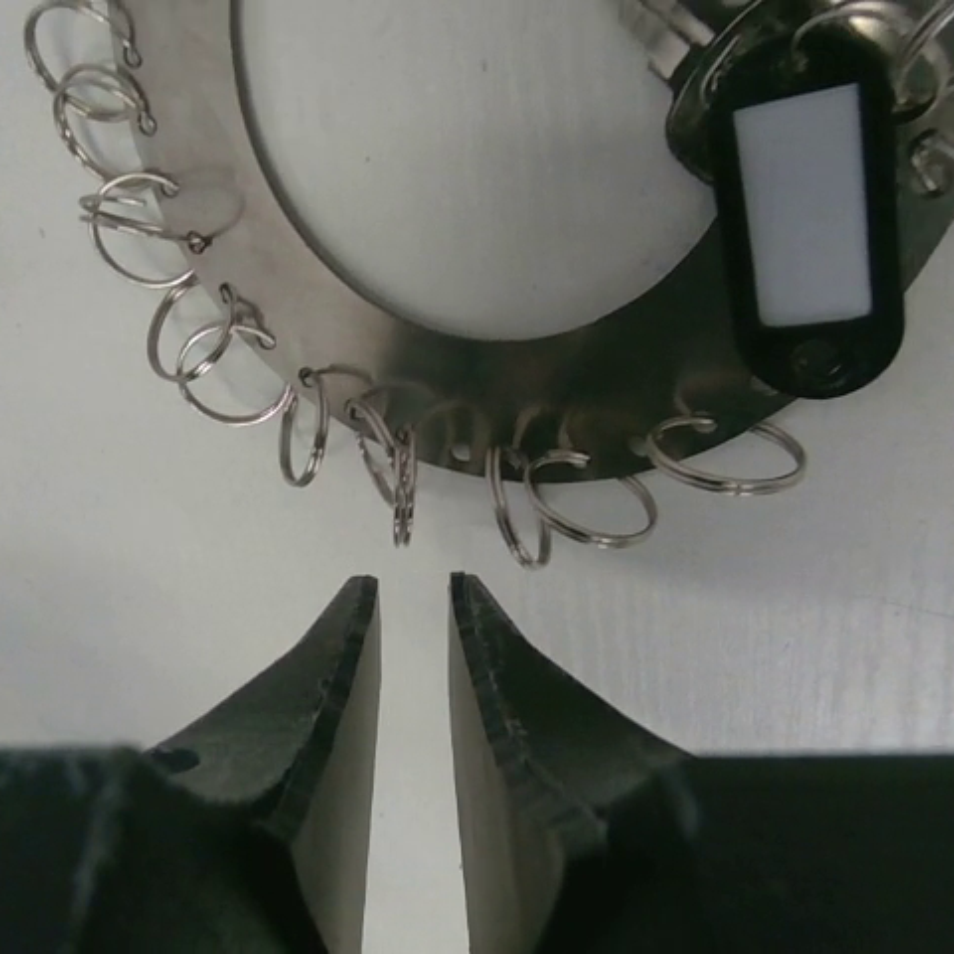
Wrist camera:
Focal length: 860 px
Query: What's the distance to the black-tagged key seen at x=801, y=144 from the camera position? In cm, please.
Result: 10.7 cm
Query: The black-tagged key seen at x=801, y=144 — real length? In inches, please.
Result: 1.8 in
